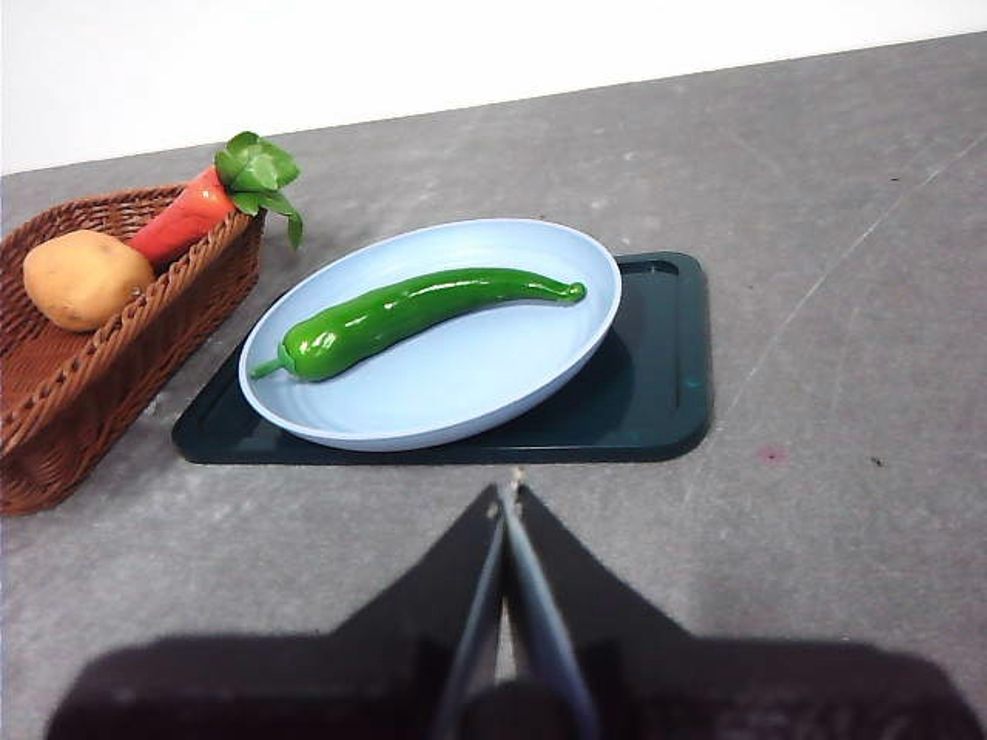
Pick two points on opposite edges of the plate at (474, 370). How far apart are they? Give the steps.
Physical span ≈ 18.5 cm
Opposite edges: (246, 398), (619, 273)
Span in the image = sqrt((619 - 246)^2 + (398 - 273)^2) = 393 px
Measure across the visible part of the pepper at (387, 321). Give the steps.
Physical span ≈ 14.3 cm
Opposite edges: (277, 356), (541, 275)
Span in the image = sqrt((541 - 277)^2 + (356 - 275)^2) = 276 px
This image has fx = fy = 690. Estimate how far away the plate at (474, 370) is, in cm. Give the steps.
Depth = focal length * physical span / span in the image = 690 * 18.5 / 393 = 32.5 cm
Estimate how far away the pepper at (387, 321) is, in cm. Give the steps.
Depth = focal length * physical span / span in the image = 690 * 14.3 / 276 = 35.8 cm
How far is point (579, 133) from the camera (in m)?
0.61
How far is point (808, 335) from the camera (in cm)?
33.0
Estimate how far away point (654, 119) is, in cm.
59.6
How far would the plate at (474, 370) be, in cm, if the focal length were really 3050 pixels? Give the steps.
Depth = focal length * physical span / span in the image = 3050 * 18.5 / 393 = 143.6 cm
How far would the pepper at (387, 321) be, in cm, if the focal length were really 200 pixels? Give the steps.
Depth = focal length * physical span / span in the image = 200 * 14.3 / 276 = 10.4 cm
